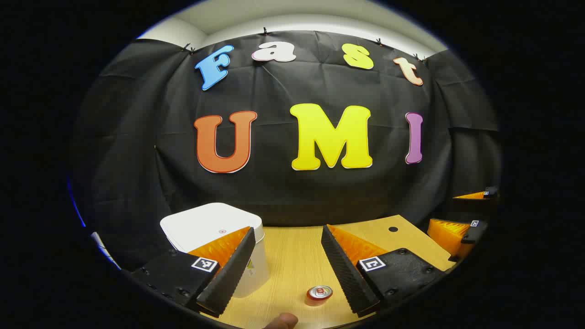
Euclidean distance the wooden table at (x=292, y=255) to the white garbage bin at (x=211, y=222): 36.1 cm.
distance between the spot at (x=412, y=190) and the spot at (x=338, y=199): 43.9 cm.
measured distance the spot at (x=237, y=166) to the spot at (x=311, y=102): 42.9 cm.
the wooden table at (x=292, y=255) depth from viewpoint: 45.7 cm.
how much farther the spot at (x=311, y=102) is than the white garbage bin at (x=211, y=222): 29.2 cm.
